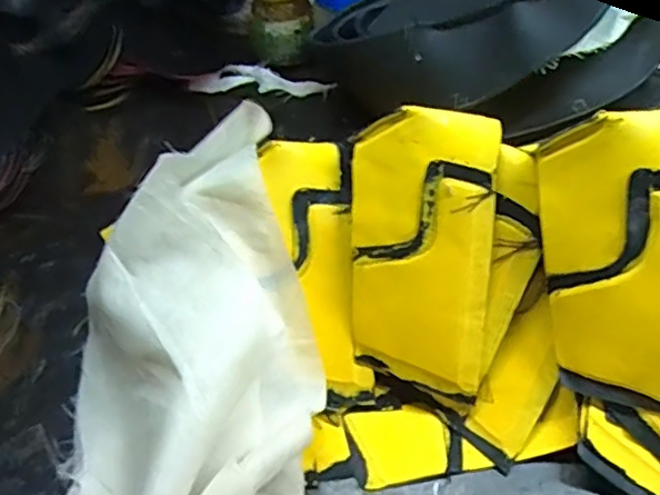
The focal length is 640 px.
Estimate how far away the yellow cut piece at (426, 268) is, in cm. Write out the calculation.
Edge pixels: (430, 108), (409, 379)
Actual size ~ 16.2 cm
Size in pixels = sqrt((430 - 409)**2 + (379 - 108)**2) = 272 px
Depth = focal length * actual size / size in pixels = 640 * 16.2 / 272 = 38.1 cm
